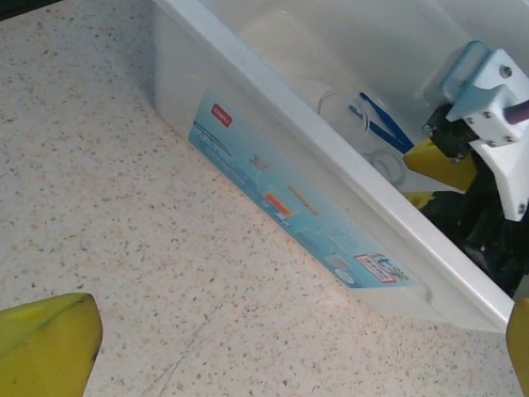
Question: What left-right shift would put the TCP in line with the white bin at (276, 1)? Roughly is fine.
Answer: left by 0.03m

Question: need the TCP aimed at the white bin at (276, 1), camera frame up or down?
Answer: up

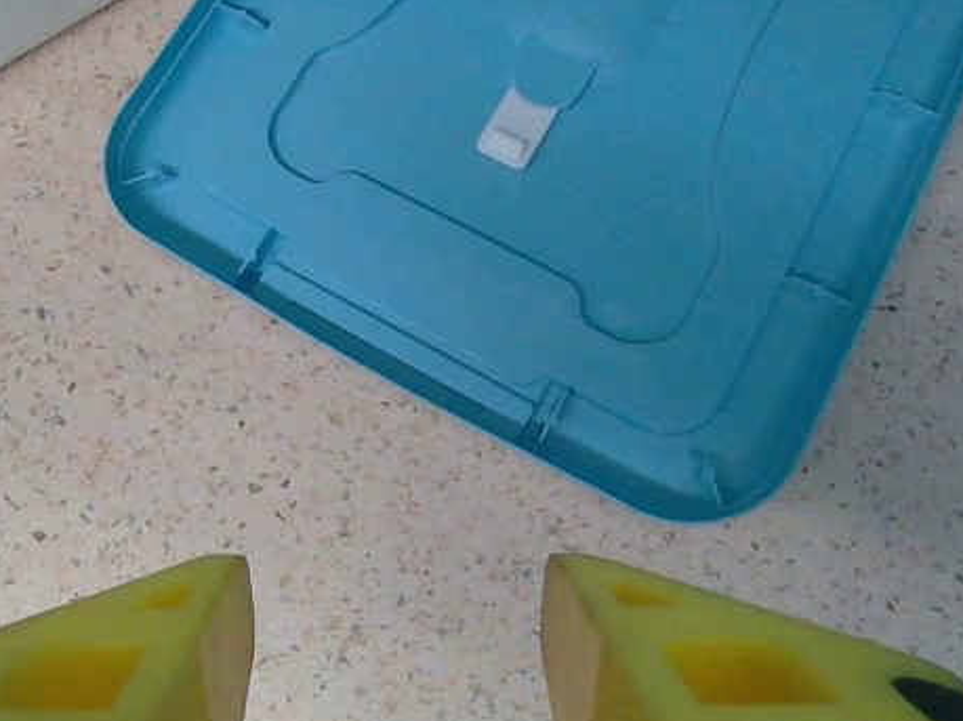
Question: What left-right shift would put the TCP in line with the blue lid at (560, 97)? Roughly is fine.
Answer: right by 0.06m

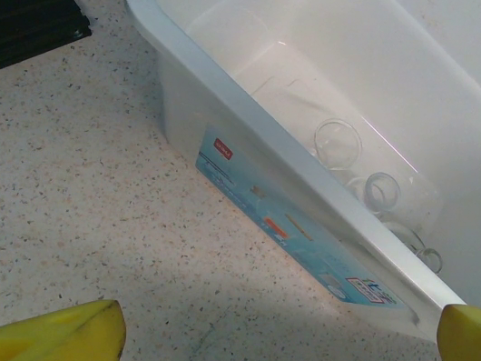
Question: What left-right shift would put the TCP in line with the white bin at (451, 95)? Roughly is fine.
Answer: right by 0.16m

